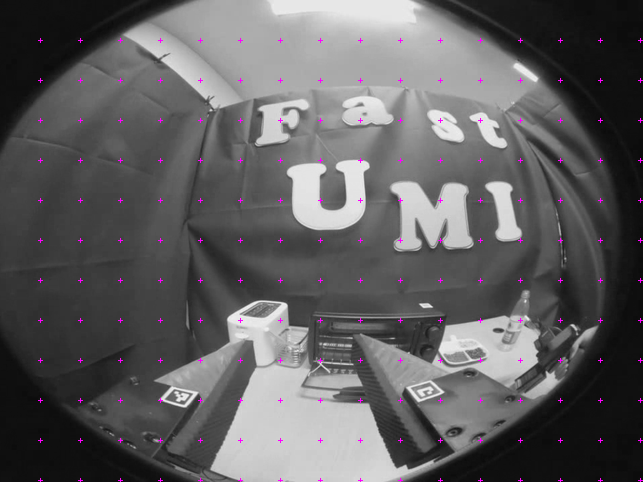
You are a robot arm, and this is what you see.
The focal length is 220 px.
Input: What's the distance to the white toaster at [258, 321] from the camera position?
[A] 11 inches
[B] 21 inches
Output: B
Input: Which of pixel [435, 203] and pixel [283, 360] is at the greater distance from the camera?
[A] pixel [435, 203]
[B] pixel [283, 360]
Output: A
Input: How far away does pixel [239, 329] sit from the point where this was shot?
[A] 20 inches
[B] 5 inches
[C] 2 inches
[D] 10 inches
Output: A
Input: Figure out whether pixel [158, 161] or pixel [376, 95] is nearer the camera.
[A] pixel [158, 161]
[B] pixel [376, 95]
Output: A
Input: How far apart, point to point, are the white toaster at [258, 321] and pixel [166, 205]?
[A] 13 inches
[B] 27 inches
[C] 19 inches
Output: B
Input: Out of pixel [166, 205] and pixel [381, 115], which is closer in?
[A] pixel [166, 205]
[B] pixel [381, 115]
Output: A
